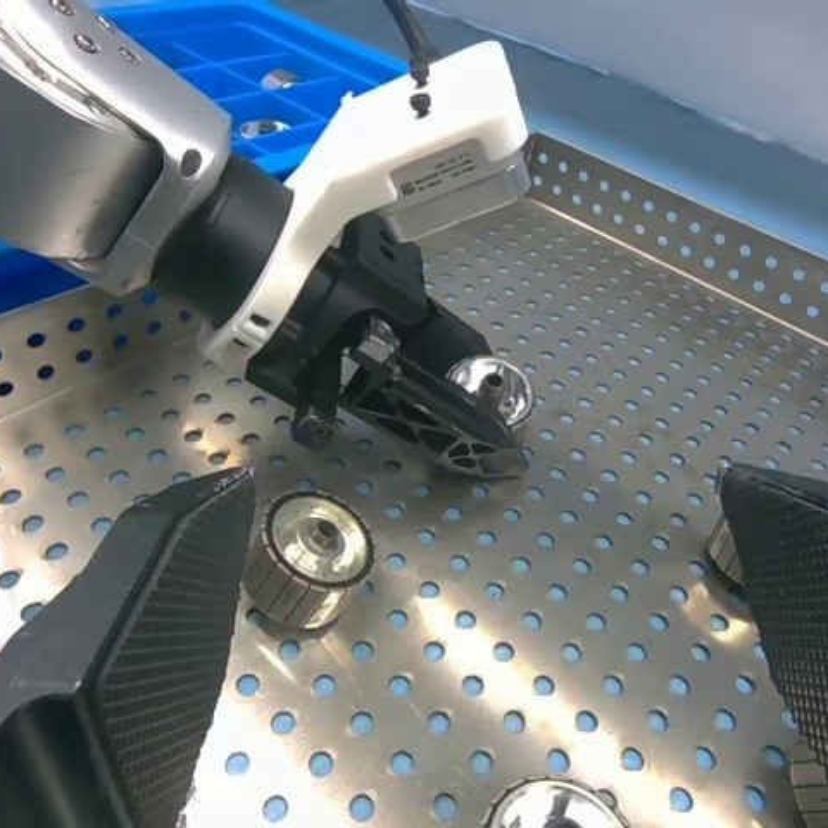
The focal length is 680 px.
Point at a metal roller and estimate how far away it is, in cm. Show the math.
Location: (311, 556)
Endpoints: (277, 622), (338, 500)
Apparent size = sqrt((338 - 277)^2 + (622 - 500)^2) = 136 px
Physical size: about 4.5 cm
Depth = focal length * physical size / apparent size = 680 * 4.5 / 136 = 22.5 cm
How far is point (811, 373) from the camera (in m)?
0.379
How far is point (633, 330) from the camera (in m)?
0.391
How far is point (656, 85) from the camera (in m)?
0.632
